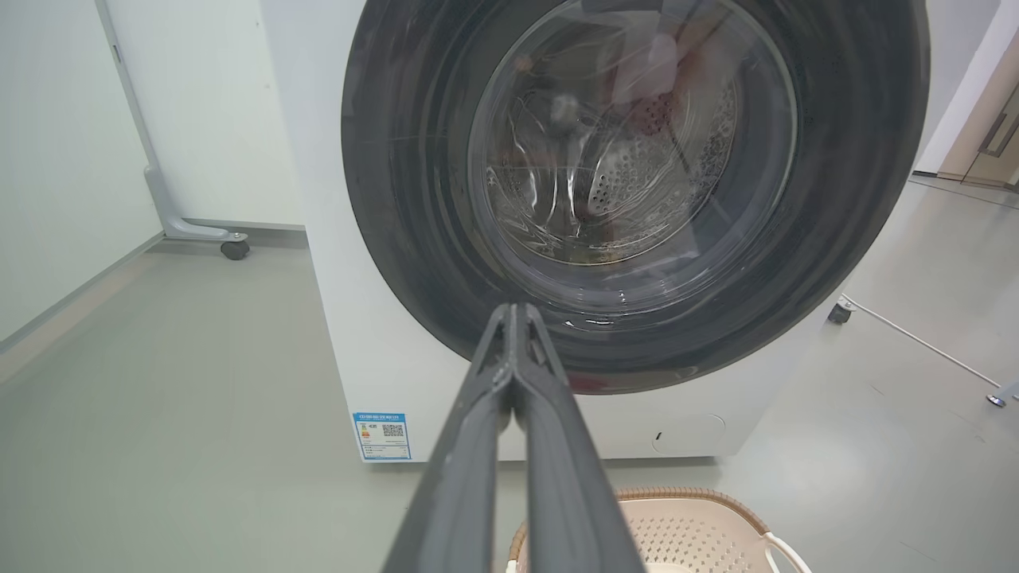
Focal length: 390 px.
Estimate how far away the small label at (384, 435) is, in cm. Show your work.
Actual size ≈ 6.4 cm
Opposite edges: (358, 436), (407, 435)
Size in the image = √((407 - 358)² + (436 - 435)²) = 49 px
Distance = focal length · actual size / size in the image = 390 · 6.4 / 49 = 50.9 cm
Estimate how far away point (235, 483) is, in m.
0.538
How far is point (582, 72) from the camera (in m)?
0.331
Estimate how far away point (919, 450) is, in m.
0.673
